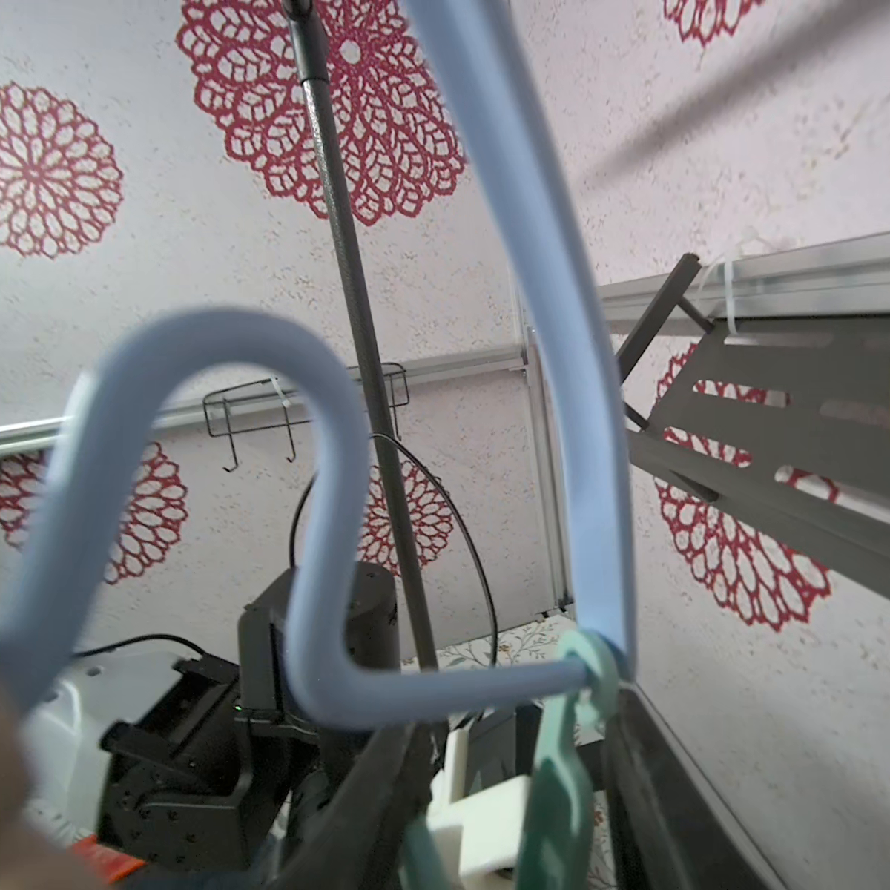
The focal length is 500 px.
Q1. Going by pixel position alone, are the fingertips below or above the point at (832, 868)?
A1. above

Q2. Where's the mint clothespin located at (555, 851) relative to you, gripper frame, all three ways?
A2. right: 0.6 cm; down: 0.2 cm; back: 2.0 cm

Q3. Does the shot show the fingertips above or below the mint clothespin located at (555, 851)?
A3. above

